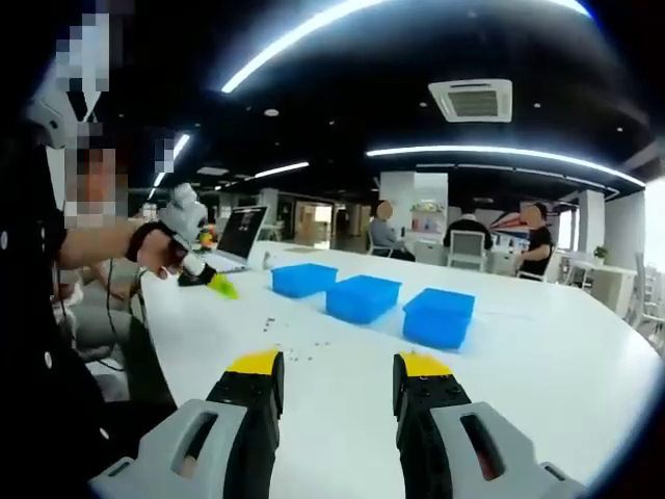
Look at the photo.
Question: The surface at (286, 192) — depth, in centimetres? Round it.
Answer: 462 cm

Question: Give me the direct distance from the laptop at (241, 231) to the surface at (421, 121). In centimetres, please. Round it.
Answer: 294 cm

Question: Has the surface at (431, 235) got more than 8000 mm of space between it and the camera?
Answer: no

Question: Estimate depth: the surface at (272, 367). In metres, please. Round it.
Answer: 0.09 m

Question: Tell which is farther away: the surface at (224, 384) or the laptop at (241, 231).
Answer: the laptop at (241, 231)

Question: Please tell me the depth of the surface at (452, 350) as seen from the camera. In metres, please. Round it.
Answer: 0.30 m

